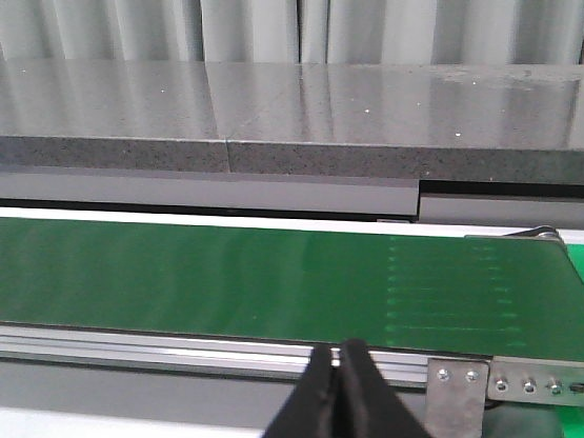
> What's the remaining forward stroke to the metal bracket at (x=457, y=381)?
I'd say 6.0 inches.
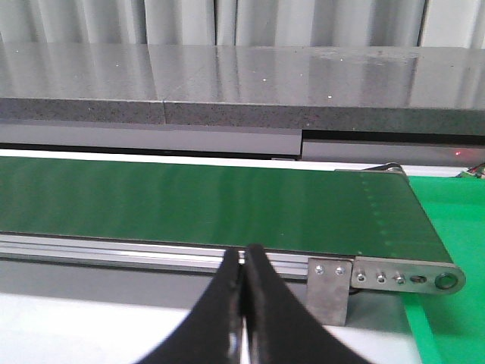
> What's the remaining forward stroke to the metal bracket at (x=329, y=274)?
I'd say 6.1 inches.
